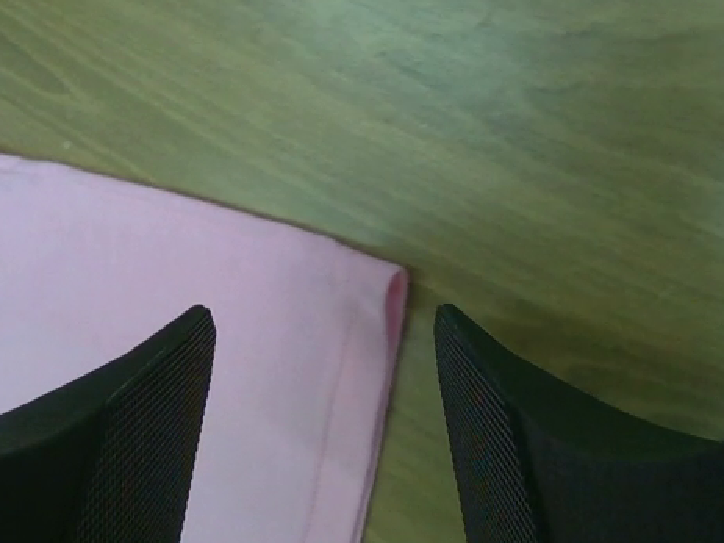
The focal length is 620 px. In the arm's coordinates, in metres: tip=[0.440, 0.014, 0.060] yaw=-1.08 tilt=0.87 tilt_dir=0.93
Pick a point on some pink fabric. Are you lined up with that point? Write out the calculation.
Pink fabric: at (28, 282)
Going straight down, the gripper lands at: (385, 291)
Error right in the picture ≈ -0.164 m
Error up in the picture ≈ -0.011 m
Picture right, in the arm's axes = (cos(yaw), sin(yaw)) = (cos(-1.08), sin(-1.08)) = (0.471, -0.882)
Picture up, in the arm's axes = (-sin(yaw), cos(yaw)) = (0.882, 0.471)
Move = error right × picture right + error up × picture up = -0.164 × (0.471, -0.882) + (-0.011) × (0.882, 0.471) = (-0.087, 0.139) m
New position = tip + move = (0.440, 0.014) + (-0.087, 0.139) = (0.353, 0.153) m
Length of the move = √((-0.087)² + 0.139²) = 0.164 m
Lined up (within 0.02 m)? 0.164 ≥ 0.02, so no
